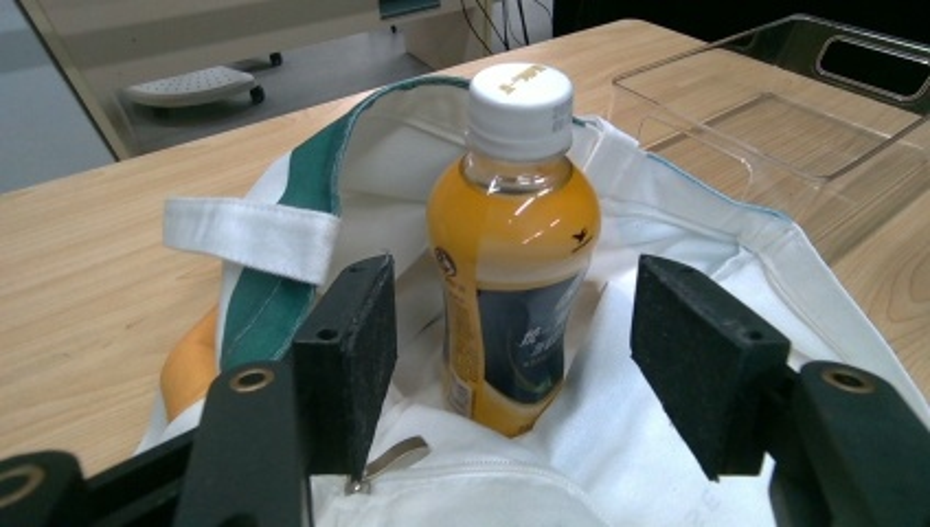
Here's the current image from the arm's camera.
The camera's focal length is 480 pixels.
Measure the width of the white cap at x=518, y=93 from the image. approx. 3 cm
